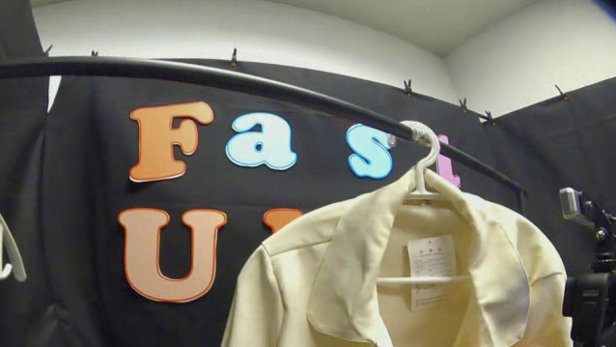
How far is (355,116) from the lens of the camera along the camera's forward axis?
30.3 centimetres

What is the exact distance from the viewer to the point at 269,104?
3.638 feet

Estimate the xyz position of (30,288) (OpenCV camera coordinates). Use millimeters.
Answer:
(-741, 305, 523)

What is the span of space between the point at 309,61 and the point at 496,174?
1.409m

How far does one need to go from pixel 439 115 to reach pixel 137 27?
1.441 metres

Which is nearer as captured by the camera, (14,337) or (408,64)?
(14,337)

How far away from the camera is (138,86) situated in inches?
39.24

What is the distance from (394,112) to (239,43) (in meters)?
0.909

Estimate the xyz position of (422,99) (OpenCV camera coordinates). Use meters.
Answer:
(0.497, -0.383, 1.247)

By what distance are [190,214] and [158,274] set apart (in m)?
0.221

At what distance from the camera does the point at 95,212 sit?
2.561ft

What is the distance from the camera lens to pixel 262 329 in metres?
0.269

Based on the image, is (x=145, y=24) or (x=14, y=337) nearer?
(x=14, y=337)

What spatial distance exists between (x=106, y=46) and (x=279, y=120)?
3.046ft

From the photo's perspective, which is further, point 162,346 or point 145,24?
point 145,24

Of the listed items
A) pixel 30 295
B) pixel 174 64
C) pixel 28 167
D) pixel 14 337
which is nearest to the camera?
pixel 174 64

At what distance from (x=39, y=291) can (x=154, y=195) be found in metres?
0.482

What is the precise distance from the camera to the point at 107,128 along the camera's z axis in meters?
0.870

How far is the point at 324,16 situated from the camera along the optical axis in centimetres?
187.8

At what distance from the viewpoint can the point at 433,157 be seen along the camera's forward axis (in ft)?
1.087

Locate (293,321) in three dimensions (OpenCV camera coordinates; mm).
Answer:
(-10, 160, 266)

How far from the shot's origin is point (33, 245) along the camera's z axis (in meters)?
0.597

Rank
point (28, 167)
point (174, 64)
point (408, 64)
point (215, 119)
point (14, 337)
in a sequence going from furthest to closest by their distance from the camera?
1. point (408, 64)
2. point (215, 119)
3. point (28, 167)
4. point (14, 337)
5. point (174, 64)
